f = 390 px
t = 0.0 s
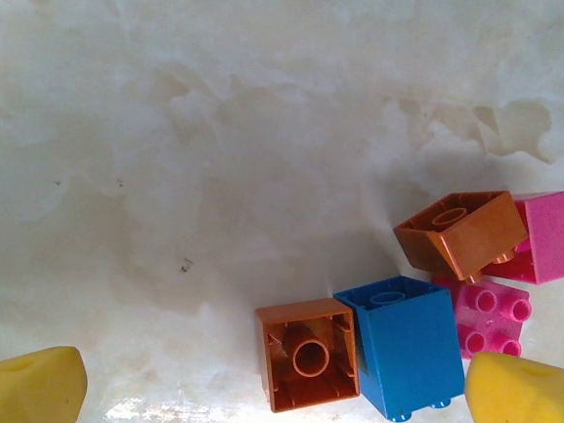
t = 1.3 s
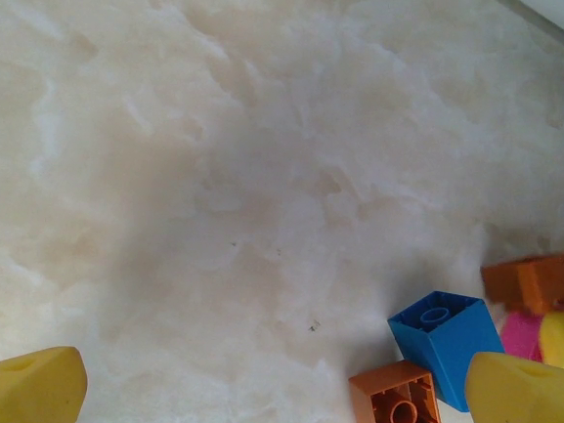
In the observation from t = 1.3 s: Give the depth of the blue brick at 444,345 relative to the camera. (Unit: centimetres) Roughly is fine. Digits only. 16
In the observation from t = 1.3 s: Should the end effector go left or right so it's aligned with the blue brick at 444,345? right
